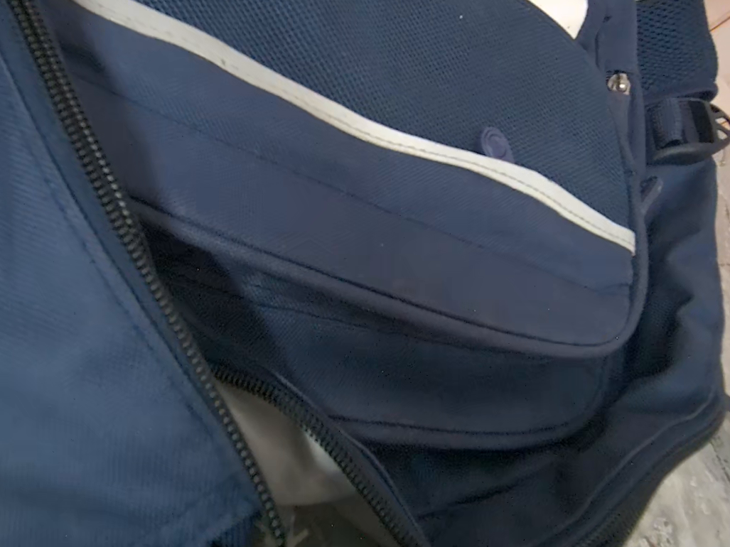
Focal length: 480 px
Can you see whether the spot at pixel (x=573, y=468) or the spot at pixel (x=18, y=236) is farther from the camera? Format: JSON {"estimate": "spot at pixel (x=573, y=468)"}
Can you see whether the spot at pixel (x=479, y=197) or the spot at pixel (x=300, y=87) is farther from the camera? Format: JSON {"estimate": "spot at pixel (x=479, y=197)"}
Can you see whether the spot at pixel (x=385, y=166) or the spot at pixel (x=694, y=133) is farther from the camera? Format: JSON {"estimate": "spot at pixel (x=694, y=133)"}
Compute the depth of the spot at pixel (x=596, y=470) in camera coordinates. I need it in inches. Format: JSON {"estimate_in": 7.5}
